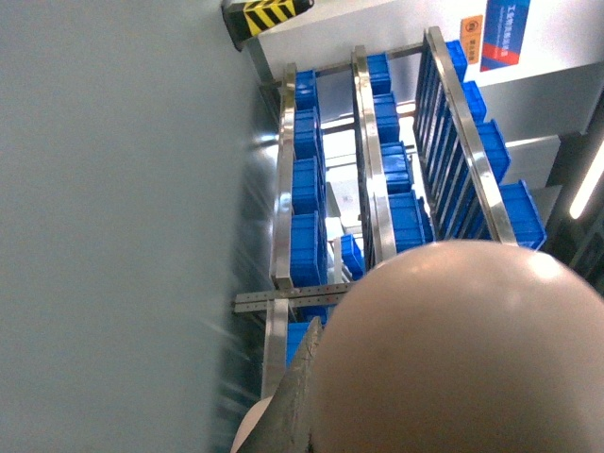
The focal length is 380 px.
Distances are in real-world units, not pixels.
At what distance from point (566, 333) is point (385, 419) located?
0.04 metres

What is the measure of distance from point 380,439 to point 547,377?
0.098 ft

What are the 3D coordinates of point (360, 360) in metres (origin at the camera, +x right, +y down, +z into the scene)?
(0.010, 0.024, 0.073)

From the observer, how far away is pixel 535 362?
63 mm

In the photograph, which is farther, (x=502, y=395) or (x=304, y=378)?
(x=304, y=378)

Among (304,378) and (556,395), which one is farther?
(304,378)

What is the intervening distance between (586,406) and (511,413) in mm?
12

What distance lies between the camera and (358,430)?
0.227 feet

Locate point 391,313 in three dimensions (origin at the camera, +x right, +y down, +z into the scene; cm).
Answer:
(1.6, 1.5, 7.5)

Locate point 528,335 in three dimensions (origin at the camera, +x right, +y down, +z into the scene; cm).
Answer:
(3.8, 1.7, 6.5)

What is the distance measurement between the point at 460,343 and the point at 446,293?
10 mm

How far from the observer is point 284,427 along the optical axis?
7.5 centimetres

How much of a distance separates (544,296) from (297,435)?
54mm

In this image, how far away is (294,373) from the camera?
0.305 ft

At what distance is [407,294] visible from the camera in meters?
0.08

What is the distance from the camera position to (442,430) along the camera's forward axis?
0.06 m

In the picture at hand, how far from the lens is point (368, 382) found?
0.07m

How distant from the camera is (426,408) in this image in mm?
64

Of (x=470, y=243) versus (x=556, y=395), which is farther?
(x=470, y=243)

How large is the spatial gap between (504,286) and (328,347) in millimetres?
37

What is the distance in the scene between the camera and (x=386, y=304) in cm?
7.6
